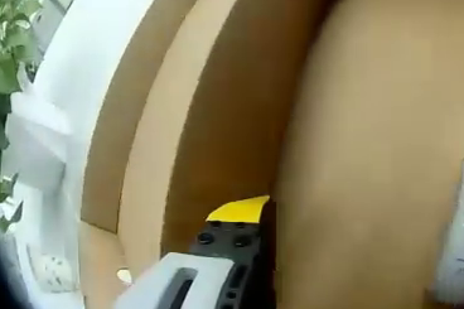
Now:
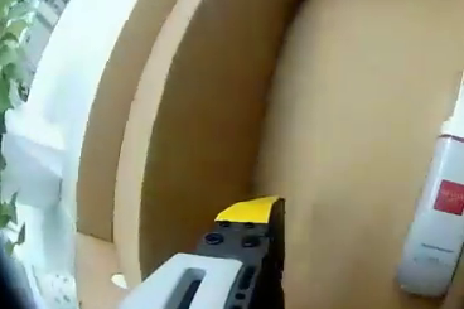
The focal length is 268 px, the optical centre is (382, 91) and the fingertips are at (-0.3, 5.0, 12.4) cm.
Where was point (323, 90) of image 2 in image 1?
[350, 99]
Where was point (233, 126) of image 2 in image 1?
[261, 130]
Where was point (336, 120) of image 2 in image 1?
[362, 130]
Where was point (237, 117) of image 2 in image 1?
[265, 121]
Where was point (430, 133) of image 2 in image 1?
[455, 148]
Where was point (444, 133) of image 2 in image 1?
out of view
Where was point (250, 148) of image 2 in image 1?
[276, 151]
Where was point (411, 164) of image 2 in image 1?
[435, 176]
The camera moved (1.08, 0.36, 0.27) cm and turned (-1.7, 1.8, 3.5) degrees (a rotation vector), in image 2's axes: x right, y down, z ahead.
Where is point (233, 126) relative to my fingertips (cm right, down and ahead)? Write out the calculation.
Same point in image 1: (261, 130)
Lens distortion: too large to triangulate
Depth by eye ≈ 13.0 cm
Right of the camera ≈ -8.2 cm
Down from the camera ≈ 2.0 cm
Offset = (right, down, depth) - fingertips = (-8.2, 2.0, 13.0) - (-0.3, 5.0, 12.4) = (-7.9, -3.0, 0.6) cm
Between the fingers? no
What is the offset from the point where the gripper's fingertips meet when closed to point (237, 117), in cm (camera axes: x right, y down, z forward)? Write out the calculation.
Same point in image 1: (265, 121)
Lens distortion: too large to triangulate
Depth by eye ≈ 13.4 cm
Right of the camera ≈ -8.1 cm
Down from the camera ≈ 1.5 cm
Offset = (right, down, depth) - fingertips = (-8.1, 1.5, 13.4) - (-0.3, 5.0, 12.4) = (-7.8, -3.5, 1.0) cm
Between the fingers? no
